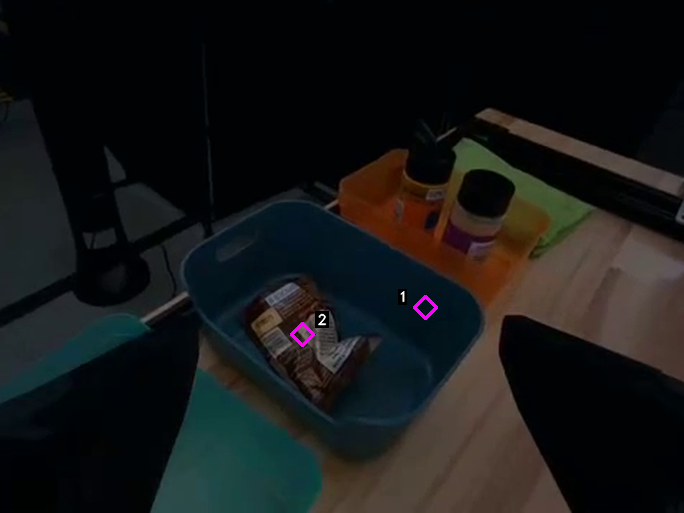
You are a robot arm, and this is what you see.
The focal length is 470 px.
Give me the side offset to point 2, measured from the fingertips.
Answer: 1.9 centimeters left, roughly.
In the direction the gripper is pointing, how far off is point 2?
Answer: 22.8 centimeters more.
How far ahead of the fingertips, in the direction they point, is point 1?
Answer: Point 1: 24.4 centimeters.
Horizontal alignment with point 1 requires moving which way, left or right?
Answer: Right, I think.
